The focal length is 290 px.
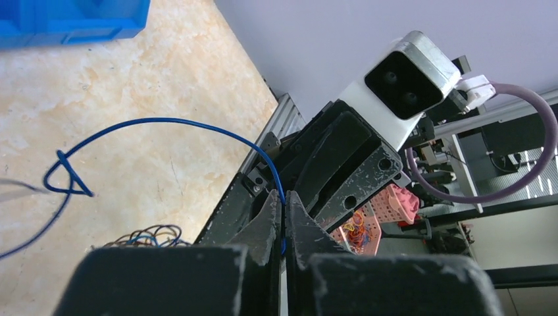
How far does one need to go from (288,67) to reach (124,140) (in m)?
0.56

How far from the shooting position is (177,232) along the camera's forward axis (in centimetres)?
43.0

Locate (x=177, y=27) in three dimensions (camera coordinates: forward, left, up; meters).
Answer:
(0.565, 0.212, 0.260)

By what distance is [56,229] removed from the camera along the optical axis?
305 mm

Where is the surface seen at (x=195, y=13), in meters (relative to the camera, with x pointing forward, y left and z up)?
(0.628, 0.197, 0.321)

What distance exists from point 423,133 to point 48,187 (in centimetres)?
39.3

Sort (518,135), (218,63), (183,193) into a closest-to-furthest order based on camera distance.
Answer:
1. (183,193)
2. (218,63)
3. (518,135)

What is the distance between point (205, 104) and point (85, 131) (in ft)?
0.79

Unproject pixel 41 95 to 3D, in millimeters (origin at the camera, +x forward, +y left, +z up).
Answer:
(331, 286, 74)

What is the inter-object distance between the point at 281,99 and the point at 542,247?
211.89 inches

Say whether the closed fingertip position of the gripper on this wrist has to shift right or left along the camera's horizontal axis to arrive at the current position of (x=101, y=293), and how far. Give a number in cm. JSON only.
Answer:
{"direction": "left", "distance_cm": 2.0}

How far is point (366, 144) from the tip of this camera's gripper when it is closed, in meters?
0.07

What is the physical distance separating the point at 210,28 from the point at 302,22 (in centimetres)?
24.6

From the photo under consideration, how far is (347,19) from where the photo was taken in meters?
0.72

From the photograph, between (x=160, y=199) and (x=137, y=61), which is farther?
(x=137, y=61)

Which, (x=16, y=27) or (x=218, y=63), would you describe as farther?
(x=218, y=63)

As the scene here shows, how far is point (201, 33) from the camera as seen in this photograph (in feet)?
2.05

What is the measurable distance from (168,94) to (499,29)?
746 millimetres

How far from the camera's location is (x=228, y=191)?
1.786 ft

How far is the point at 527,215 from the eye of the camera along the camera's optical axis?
4.36 metres

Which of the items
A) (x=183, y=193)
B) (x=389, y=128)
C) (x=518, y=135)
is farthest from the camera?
(x=518, y=135)

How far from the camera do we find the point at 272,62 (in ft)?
2.76

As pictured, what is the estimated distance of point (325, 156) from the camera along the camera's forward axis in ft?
0.59

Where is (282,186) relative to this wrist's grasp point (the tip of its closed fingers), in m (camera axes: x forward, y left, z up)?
(0.054, 0.001, -0.001)

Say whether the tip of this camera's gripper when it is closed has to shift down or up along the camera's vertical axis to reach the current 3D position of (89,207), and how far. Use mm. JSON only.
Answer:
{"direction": "down", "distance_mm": 41}

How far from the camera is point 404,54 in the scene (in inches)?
6.33
